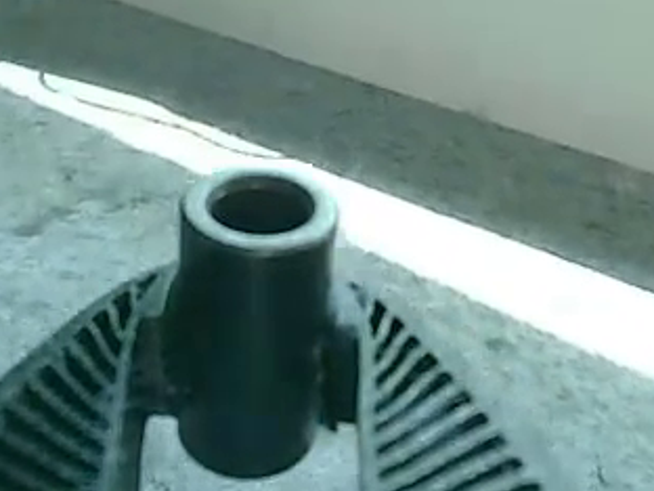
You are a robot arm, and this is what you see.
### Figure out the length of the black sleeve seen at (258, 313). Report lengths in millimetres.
About 37 mm.

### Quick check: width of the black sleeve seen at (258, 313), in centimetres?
About 2.0 cm.

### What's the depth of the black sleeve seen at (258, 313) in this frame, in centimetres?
About 10.1 cm.

